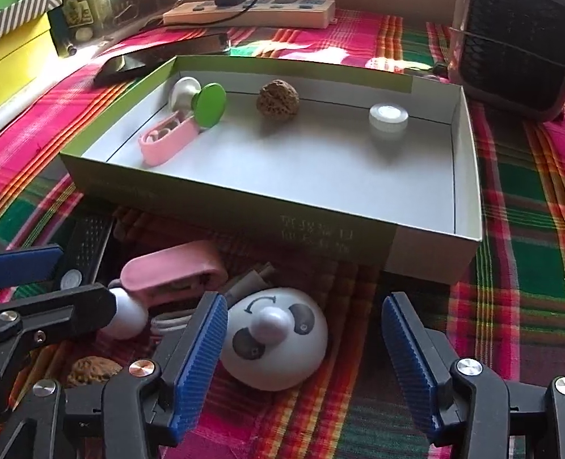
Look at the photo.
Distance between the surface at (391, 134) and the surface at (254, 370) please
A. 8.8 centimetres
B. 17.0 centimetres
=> B
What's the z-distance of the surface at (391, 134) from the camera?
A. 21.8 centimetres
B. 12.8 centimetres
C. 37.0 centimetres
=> A
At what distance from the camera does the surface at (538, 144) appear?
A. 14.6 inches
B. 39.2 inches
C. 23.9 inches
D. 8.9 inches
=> D
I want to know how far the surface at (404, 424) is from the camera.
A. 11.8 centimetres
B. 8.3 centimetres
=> A
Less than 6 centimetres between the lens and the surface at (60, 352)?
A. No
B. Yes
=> A
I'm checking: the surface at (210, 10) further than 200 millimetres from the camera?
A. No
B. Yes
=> B
